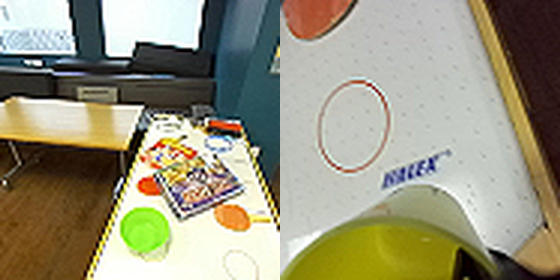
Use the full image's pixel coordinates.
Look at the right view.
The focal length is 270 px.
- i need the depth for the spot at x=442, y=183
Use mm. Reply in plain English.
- The spot at x=442, y=183 appears at a camera distance of 291 mm.
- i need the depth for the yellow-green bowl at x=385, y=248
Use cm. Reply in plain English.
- Along the camera's viewing axis, the yellow-green bowl at x=385, y=248 is 15.5 cm out.
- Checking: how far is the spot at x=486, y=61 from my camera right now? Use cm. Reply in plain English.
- The distance between the lens and the spot at x=486, y=61 is 27.6 cm.
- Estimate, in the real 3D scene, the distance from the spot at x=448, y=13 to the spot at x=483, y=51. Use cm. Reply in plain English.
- The segment joining the spot at x=448, y=13 and the spot at x=483, y=51 has a length of 6.8 cm.
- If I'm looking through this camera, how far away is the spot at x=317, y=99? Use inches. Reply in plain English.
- The distance between the lens and the spot at x=317, y=99 is 16.1 in.
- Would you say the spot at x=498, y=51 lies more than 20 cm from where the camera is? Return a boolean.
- True
